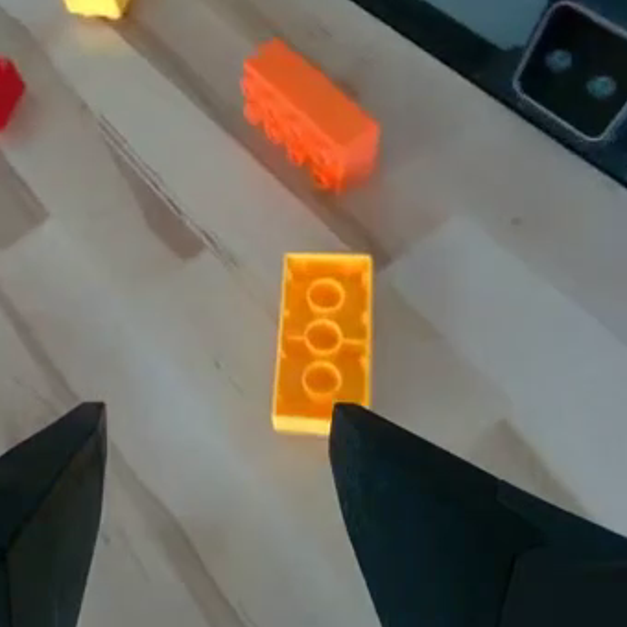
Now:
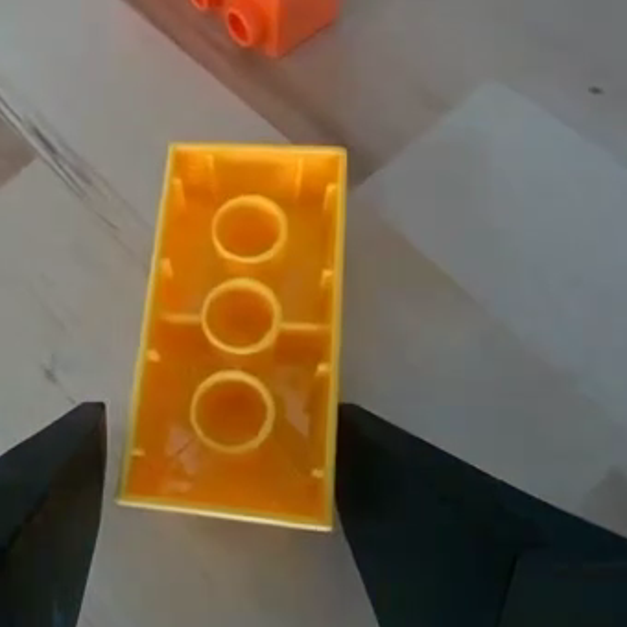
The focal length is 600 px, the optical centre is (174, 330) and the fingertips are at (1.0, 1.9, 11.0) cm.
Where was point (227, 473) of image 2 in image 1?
[320, 409]
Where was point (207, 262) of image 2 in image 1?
[306, 311]
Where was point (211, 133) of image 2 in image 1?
[301, 241]
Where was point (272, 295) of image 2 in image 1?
[337, 326]
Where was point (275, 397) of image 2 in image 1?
[341, 372]
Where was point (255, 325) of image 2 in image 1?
[330, 340]
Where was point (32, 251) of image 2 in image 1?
[205, 300]
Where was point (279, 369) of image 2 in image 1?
[342, 360]
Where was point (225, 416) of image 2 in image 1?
[318, 381]
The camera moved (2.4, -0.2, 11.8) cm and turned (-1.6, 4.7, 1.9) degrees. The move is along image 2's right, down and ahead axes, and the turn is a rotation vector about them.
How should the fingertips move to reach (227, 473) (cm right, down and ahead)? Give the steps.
Same point in image 1: (320, 409)
Lens distortion: small
With the camera's turn undone = (320, 409) rotated by (1.6, -4.7, -1.9) degrees = (271, 387)
Shift in y = 387 − 473 = -86 px
Pixels from centre = 387 − 330 = 57 px
Depth = (focal length × move down − pixels from centre × move ahead) ÷ shift = (600 × (-0.2) − 57 × 11.8) ÷ (-86) = (-120 − 672.6) ÷ (-86) = -792.6 ÷ (-86) = 9.2 cm
Right of the camera = (x − centre x) × depth ÷ focal length = (227 − 174) × 9.2 ÷ 600 = 0.8 cm
Down from the camera = (y − centre y) × depth ÷ focal length = (473 − 330) × 9.2 ÷ 600 = 2.2 cm
From the fingertips = (right, down, depth) − fingertips = (0.8, 2.2, 9.2) − (1.0, 1.9, 11.0) = (-0.2, 0.3, -1.8) cm
If I closed now, would that point be between the fingertips? yes
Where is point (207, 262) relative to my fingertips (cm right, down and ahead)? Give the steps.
Same point in image 1: (306, 311)
Lens distortion: too large to triangulate
Depth ≈ 10.5 cm
Right of the camera = (x − centre x) × depth ÷ focal length = (207 − 174) × 10.5 ÷ 600 = 0.6 cm
Down from the camera = (y − centre y) × depth ÷ focal length = (262 − 330) × 10.5 ÷ 600 = -1.2 cm
From the fingertips = (right, down, depth) − fingertips = (0.6, -1.2, 10.5) − (1.0, 1.9, 11.0) = (-0.4, -3.1, -0.5) cm
If I closed now, would that point be between the fingertips? no
